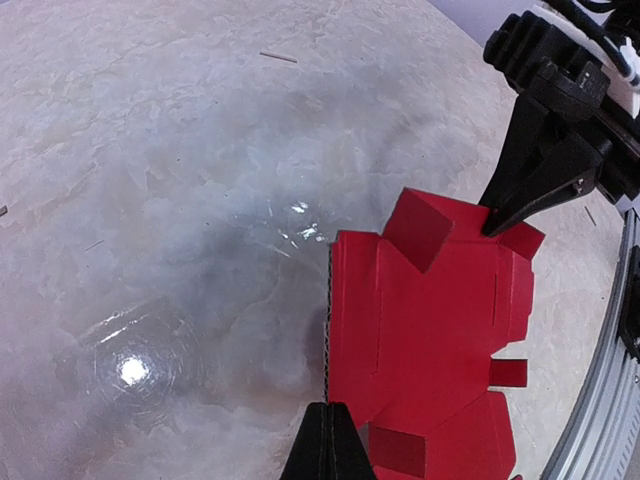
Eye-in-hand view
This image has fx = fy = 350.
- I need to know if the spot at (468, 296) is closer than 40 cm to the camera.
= yes
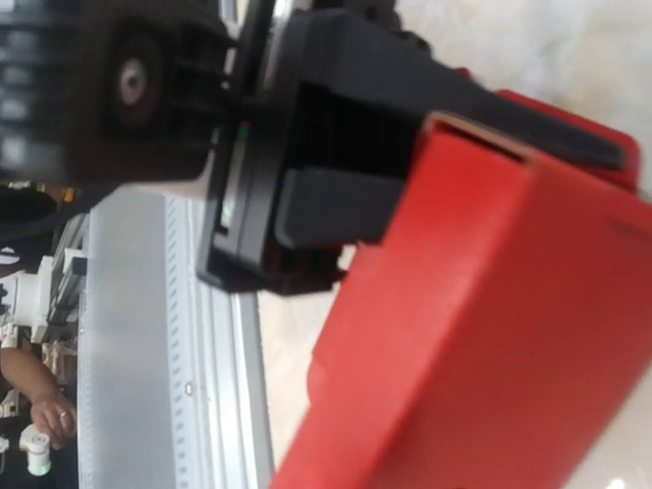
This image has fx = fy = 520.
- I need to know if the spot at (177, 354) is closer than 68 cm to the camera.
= yes
